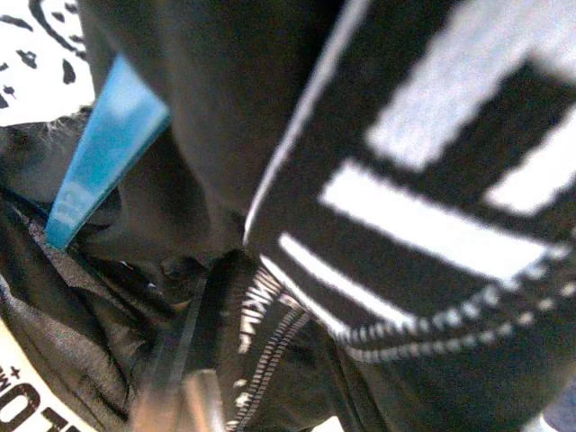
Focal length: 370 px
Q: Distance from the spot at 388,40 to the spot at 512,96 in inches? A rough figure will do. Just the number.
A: 1
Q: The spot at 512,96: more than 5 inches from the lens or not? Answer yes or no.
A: No
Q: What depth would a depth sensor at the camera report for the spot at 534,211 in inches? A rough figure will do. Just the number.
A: 3
